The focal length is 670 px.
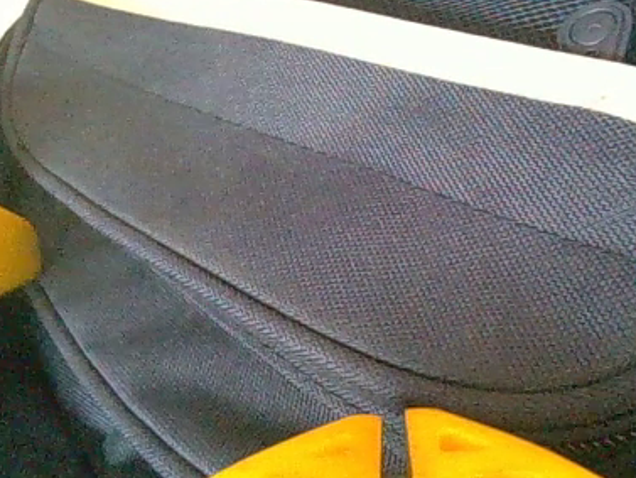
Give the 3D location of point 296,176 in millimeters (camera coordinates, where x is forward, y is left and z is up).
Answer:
(142, 4, 13)

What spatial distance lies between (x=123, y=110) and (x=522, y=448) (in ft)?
0.457

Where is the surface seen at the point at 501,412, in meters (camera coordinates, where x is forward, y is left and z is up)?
(0.103, -0.029, -0.027)

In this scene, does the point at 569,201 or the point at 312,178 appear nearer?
the point at 569,201

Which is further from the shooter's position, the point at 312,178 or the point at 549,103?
the point at 312,178

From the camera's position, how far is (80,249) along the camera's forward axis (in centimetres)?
18.8

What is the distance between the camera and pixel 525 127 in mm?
119

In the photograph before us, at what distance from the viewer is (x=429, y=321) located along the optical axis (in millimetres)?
116

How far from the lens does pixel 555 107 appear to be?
11.8cm

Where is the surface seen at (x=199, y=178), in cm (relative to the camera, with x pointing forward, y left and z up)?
(15.6, 2.7, 1.4)

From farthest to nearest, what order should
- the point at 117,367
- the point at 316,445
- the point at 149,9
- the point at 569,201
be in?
the point at 149,9 > the point at 117,367 > the point at 569,201 > the point at 316,445

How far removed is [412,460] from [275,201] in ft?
0.248

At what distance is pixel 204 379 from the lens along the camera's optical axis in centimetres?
15.1

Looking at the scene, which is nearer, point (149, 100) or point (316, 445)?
point (316, 445)

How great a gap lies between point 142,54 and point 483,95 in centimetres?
10.1

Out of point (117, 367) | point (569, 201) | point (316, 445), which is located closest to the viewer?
point (316, 445)

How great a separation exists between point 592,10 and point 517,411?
7.6 cm

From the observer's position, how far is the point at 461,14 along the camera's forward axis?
13.9cm

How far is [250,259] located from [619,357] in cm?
7.3

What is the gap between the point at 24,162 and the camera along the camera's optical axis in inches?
7.55

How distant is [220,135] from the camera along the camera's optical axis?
15.9 centimetres

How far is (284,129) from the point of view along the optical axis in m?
0.149

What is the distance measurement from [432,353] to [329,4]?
0.293 feet
